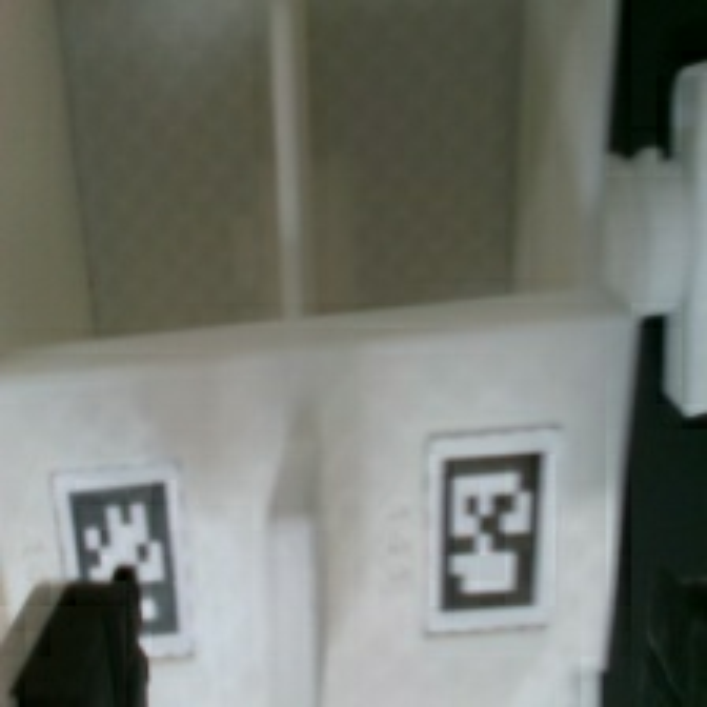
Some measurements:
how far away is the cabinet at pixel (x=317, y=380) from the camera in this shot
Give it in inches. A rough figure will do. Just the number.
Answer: 4
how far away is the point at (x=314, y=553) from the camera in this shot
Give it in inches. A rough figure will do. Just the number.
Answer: 3
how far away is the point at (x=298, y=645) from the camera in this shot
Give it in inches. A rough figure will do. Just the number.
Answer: 3
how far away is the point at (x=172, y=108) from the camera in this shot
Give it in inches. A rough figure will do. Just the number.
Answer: 5
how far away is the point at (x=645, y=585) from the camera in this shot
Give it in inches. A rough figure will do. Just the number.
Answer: 7
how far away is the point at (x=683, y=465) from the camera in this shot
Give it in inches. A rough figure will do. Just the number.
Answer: 6
